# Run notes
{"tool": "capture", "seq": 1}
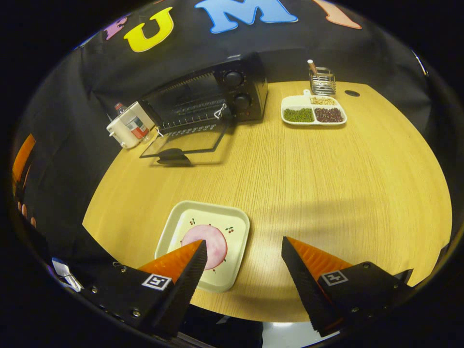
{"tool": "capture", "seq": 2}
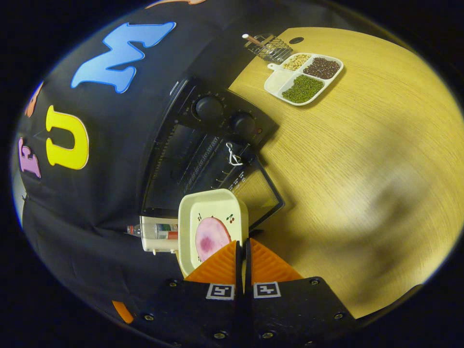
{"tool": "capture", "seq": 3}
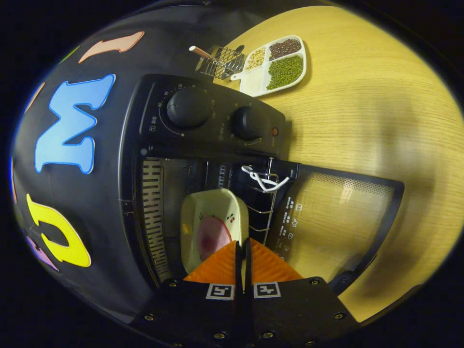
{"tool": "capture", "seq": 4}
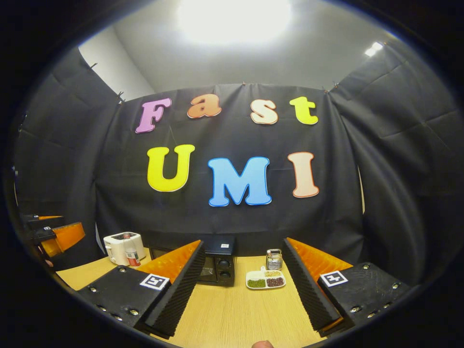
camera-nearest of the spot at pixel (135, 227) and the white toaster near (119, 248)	the white toaster near (119, 248)
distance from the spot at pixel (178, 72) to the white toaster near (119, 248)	2.938 m
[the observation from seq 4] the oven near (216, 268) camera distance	0.454 m
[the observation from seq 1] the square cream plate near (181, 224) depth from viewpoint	0.239 m
